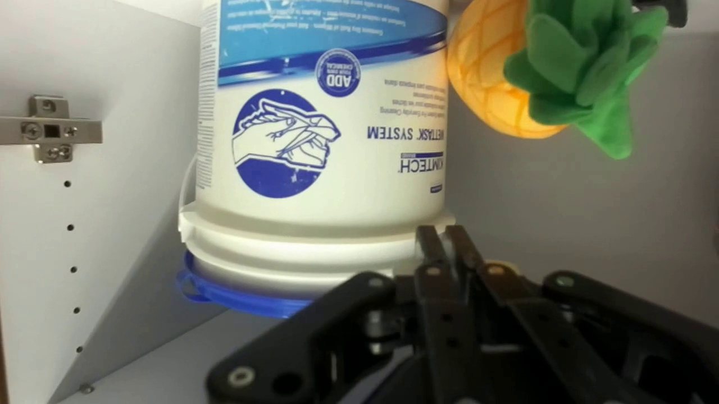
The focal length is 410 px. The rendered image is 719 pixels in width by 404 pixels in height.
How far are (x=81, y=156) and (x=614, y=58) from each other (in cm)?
31.9

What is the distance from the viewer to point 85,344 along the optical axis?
0.308 metres

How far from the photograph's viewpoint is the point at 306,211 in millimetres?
216

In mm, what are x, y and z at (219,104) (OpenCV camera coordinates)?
(-77, -53, 224)

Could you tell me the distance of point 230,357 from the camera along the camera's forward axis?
9.2 centimetres

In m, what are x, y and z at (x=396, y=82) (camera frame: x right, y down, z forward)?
(0.019, -0.063, 0.217)

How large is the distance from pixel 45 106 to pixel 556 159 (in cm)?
40.2

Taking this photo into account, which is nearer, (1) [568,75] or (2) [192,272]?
(1) [568,75]

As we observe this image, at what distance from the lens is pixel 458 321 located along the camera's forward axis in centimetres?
9.6

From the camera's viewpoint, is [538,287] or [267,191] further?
[267,191]

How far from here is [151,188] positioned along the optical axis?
342mm

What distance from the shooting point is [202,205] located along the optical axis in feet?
0.809

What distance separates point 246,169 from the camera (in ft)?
0.720

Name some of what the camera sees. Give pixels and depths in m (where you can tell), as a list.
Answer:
- hinge plate (51, 130): 0.263 m
- cabinet (39, 241): 0.271 m
- white bucket (331, 184): 0.214 m
- pineapple plush toy (499, 72)

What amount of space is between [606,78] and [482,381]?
0.114 m

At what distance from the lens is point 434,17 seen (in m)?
0.230

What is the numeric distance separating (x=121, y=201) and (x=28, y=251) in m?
0.069

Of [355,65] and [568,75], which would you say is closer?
[568,75]
